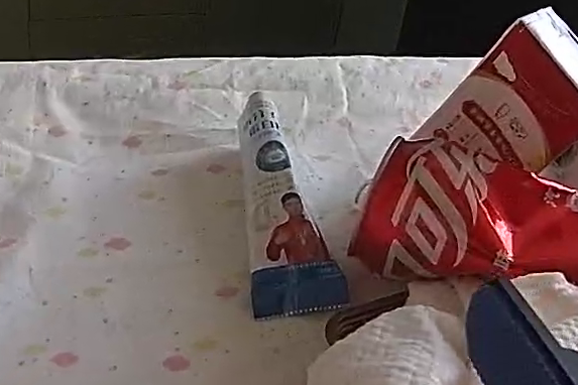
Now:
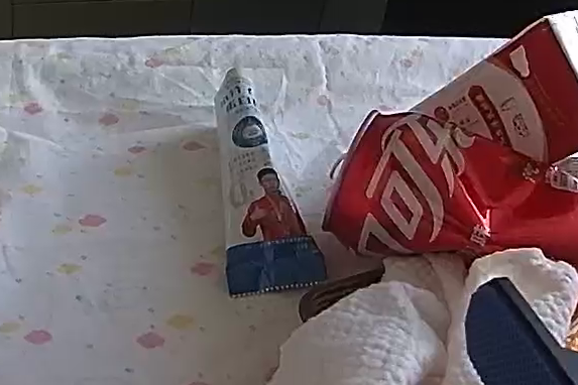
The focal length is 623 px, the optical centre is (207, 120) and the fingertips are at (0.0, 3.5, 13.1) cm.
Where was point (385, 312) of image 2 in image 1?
[411, 335]
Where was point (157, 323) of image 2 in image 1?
[183, 345]
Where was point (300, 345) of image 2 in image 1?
[326, 367]
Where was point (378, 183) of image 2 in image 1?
[403, 209]
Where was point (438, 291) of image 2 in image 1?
[460, 314]
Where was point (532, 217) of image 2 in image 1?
[552, 241]
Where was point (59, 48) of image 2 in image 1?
[81, 70]
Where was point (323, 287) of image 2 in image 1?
[347, 310]
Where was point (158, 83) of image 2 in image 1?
[182, 105]
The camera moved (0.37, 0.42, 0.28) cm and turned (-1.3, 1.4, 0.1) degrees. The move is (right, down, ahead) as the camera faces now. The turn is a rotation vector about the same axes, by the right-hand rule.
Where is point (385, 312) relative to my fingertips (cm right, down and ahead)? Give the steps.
Match in image 1: (411, 335)
Lens distortion: too large to triangulate
Depth ≈ 17.1 cm
Right of the camera ≈ 5.2 cm
Down from the camera ≈ 5.6 cm
Offset = (right, down, depth) - fingertips = (5.2, 5.6, 17.1) - (0.0, 3.5, 13.1) = (5.2, 2.1, 4.0) cm
Would the fingertips close on that exact spot? no
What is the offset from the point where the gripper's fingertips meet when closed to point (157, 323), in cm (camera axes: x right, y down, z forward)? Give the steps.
Match in image 1: (183, 345)
Lens distortion: small
Corrected for the turn = (183, 345) rotated by (1.3, -1.4, -0.1) degrees = (168, 329)
Disparity in x = 168 - 157 = 11 px
Pixels from centre = 168 - 207 = -39 px
Depth = (focal length · move right - pixels from centre · move ahead) / disparity = (623 · 0.37 - (-39) · 0.28) / 11 = (230.51 - (-10.92)) / 11 = 241.43 / 11 = 21.9 cm
Right of the camera ≈ -1.8 cm
Down from the camera ≈ 7.4 cm
Offset = (right, down, depth) - fingertips = (-1.8, 7.4, 21.9) - (0.0, 3.5, 13.1) = (-1.8, 3.9, 8.8) cm
Would the fingertips close on that exact spot? no
